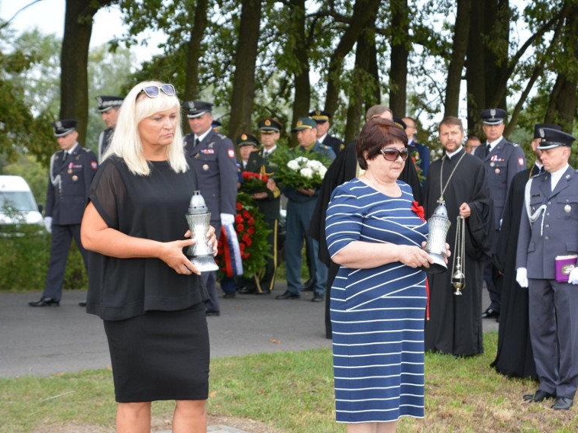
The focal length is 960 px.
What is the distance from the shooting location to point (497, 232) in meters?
11.9

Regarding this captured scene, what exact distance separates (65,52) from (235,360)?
365 inches

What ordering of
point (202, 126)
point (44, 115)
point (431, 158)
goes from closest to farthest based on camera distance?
1. point (202, 126)
2. point (44, 115)
3. point (431, 158)

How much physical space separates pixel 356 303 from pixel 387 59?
66.9ft

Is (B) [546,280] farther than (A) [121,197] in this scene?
Yes

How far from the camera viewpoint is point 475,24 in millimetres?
21817

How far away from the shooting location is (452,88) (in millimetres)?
20248

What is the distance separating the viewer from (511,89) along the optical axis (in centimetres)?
2405

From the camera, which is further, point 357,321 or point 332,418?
point 332,418

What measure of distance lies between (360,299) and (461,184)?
4461 mm

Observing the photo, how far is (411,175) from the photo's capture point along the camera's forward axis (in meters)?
8.72

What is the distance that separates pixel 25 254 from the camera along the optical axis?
1515 cm

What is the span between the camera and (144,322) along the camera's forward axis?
468 cm

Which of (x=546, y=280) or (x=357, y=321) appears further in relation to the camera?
(x=546, y=280)

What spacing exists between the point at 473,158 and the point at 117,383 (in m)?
5.32

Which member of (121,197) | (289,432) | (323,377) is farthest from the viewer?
(323,377)

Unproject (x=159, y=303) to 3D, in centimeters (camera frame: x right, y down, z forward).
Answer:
(-62, 42, 462)

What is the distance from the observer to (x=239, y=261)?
12.9 m

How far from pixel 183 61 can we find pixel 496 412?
17245 millimetres

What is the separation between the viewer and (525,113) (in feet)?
92.9

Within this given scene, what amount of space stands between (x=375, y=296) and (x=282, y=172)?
828cm

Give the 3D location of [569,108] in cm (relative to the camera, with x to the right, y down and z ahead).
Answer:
(670, -258, 2310)

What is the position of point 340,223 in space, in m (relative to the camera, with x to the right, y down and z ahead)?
(0.26, 0.04, 4.90)
